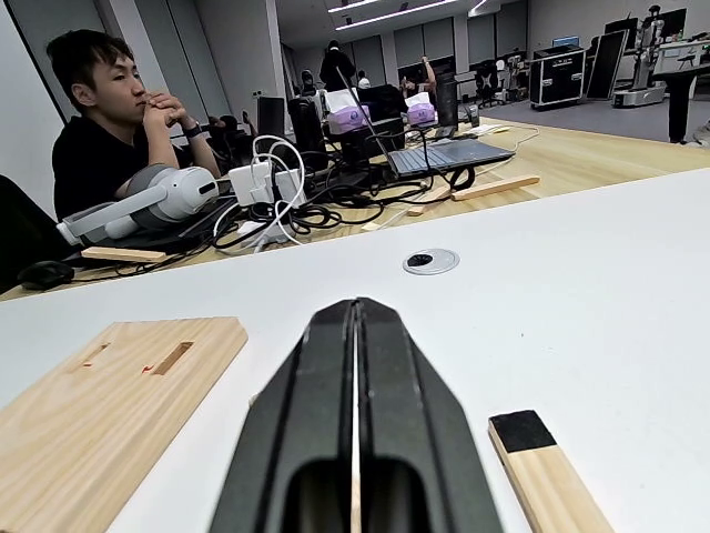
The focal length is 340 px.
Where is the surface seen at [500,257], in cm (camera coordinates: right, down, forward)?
(13.9, -2.8, 31.9)

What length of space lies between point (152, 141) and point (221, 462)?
1088 millimetres

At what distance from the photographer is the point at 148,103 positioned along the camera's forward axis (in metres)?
1.00

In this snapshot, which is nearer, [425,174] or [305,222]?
[305,222]

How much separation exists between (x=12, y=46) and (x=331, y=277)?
199.1 cm

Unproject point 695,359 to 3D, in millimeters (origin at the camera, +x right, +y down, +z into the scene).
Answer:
(187, 40, 183)

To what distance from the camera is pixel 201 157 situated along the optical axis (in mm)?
1155

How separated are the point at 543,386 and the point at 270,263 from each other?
0.33 m

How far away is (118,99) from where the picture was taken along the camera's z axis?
0.95 metres

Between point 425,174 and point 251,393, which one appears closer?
point 251,393

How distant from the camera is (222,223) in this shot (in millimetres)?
624

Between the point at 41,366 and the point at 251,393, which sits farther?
the point at 41,366

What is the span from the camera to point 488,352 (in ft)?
0.72

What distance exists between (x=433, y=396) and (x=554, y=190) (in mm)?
511

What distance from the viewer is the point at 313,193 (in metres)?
0.69

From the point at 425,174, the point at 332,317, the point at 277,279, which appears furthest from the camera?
the point at 425,174

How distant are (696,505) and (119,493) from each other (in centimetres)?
26.1

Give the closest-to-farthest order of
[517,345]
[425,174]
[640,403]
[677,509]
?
[677,509]
[640,403]
[517,345]
[425,174]

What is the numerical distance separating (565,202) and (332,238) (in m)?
0.30

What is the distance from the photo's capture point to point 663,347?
7.66 inches

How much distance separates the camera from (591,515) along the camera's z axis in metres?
0.12

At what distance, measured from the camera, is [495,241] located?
0.35m

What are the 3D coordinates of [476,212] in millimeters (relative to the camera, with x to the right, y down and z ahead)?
(155, -94, 427)
